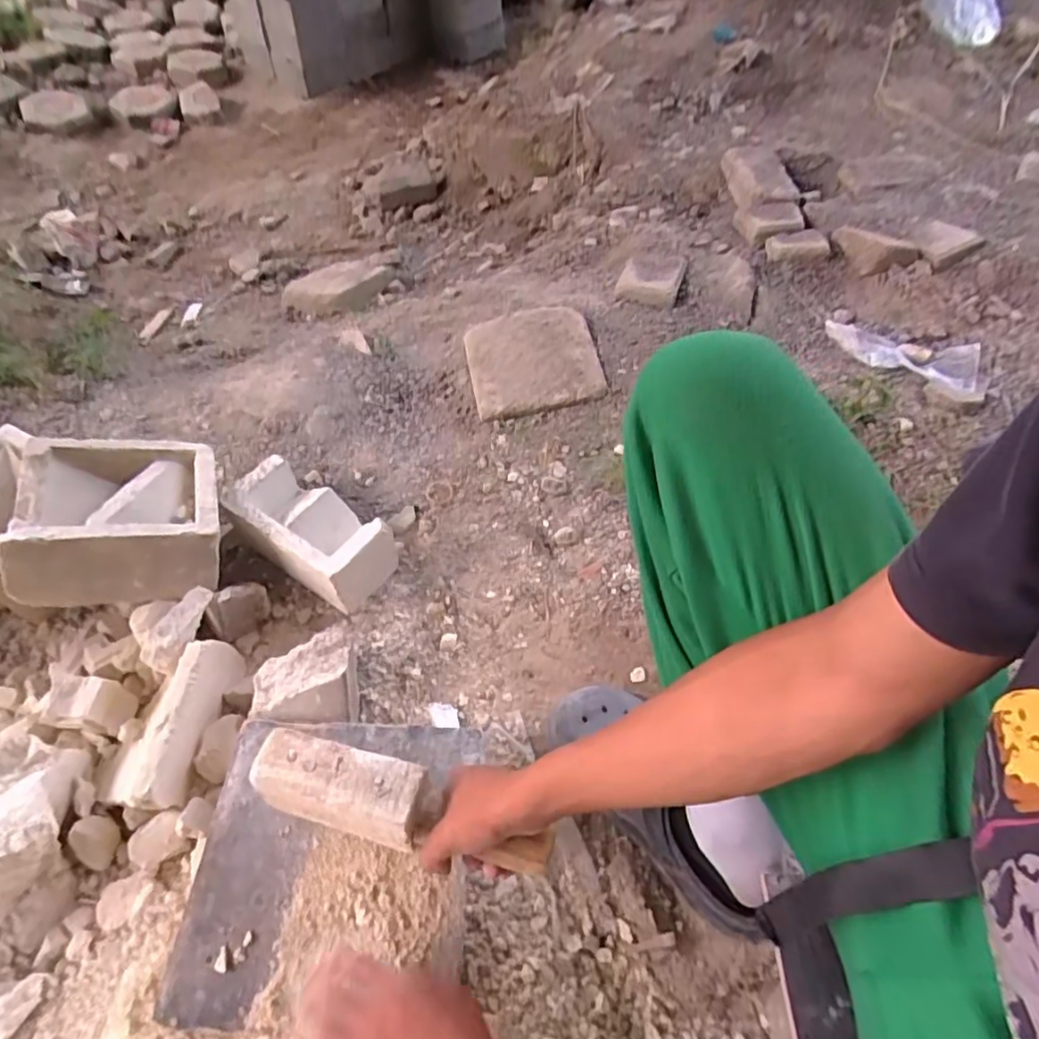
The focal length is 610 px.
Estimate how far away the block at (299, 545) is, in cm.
79.0
